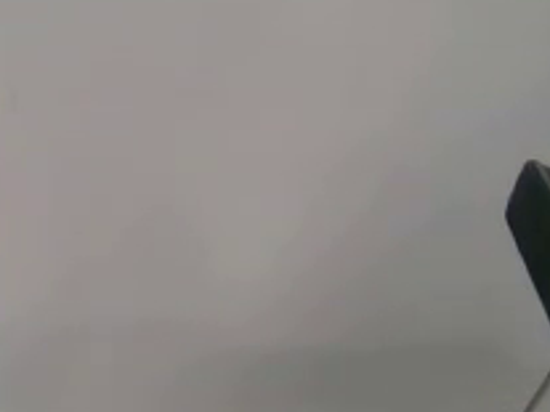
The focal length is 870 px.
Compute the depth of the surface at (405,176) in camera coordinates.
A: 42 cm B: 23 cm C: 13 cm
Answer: A
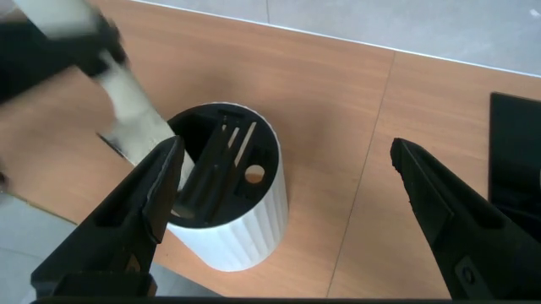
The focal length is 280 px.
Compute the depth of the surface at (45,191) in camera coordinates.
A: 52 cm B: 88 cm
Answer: A
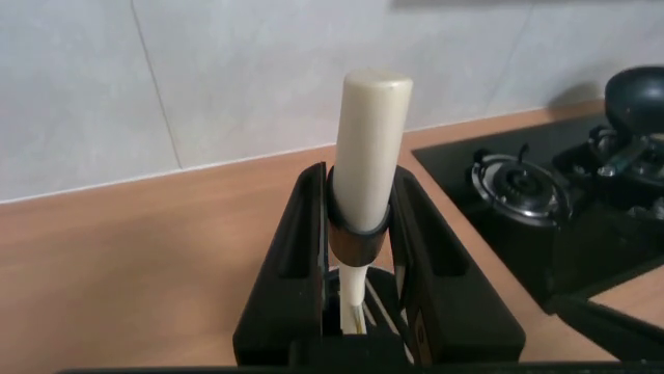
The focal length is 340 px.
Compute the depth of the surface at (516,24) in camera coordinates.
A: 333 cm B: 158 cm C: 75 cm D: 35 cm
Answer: C
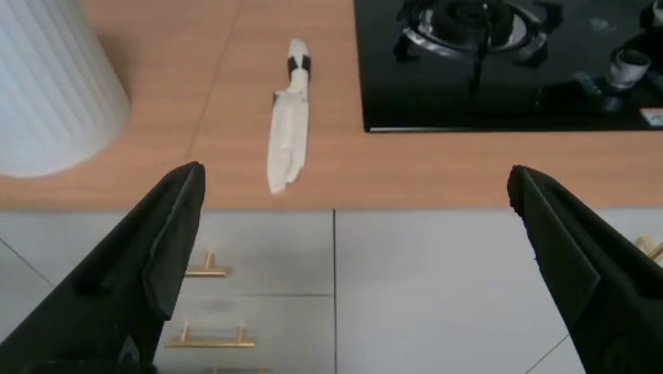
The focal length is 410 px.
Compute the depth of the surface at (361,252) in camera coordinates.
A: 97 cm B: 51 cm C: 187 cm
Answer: B
